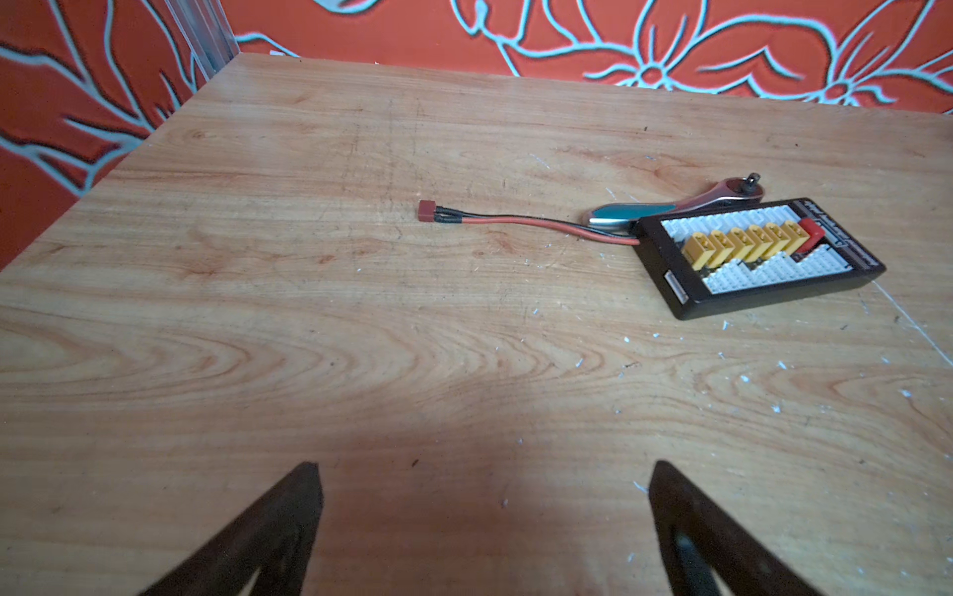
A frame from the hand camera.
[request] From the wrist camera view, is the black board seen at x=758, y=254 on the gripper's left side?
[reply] no
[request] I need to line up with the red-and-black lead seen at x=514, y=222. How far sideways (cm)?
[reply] It comes to 2.4 centimetres right.
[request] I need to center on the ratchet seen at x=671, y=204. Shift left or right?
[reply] That's right.
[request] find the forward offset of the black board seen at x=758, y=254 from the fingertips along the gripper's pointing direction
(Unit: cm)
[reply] 13.2 centimetres ahead.
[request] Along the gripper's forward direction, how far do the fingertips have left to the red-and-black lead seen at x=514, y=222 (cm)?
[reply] 17.2 centimetres along the approach axis.
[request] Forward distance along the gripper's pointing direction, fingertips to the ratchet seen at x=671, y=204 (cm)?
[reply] The ratchet seen at x=671, y=204: 18.8 centimetres.
